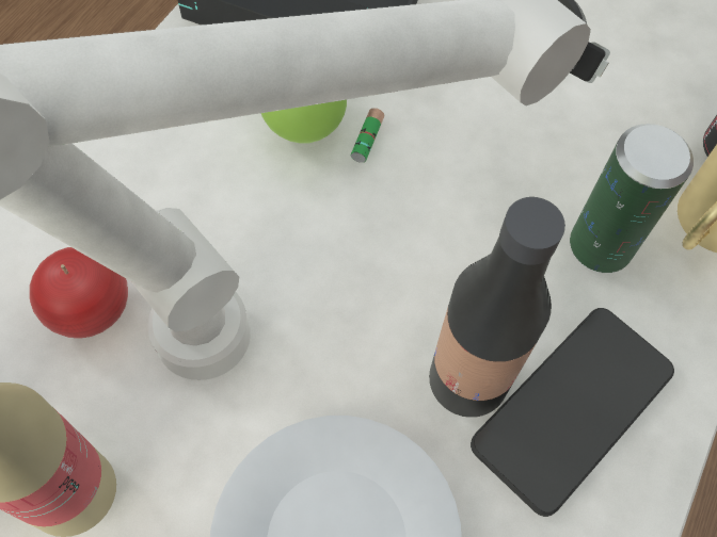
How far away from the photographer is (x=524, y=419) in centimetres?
58.1

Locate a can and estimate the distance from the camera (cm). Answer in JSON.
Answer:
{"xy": [631, 196], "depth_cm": 54.7}

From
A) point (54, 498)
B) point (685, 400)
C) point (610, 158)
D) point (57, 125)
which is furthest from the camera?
point (685, 400)

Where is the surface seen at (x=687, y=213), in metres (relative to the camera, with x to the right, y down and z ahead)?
(0.271, -0.045, 0.655)

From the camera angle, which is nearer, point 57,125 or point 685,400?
point 57,125

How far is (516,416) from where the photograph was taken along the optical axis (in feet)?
1.910

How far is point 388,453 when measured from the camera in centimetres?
56.4

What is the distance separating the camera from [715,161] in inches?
23.81

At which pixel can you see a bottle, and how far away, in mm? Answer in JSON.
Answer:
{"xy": [497, 312], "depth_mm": 449}

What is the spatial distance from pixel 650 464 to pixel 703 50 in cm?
41.1

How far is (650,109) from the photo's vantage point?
2.376ft

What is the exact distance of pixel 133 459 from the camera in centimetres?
57.2

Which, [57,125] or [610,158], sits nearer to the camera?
[57,125]

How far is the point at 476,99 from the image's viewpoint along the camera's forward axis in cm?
72.4

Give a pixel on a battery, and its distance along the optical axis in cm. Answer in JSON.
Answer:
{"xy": [367, 135], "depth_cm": 68.6}

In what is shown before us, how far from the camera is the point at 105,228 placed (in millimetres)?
396

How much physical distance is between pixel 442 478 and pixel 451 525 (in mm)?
31

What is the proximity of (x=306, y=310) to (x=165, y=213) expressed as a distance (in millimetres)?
158

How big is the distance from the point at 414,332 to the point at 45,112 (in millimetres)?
365

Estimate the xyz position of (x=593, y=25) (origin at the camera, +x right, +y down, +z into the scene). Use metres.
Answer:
(0.226, -0.234, 0.769)
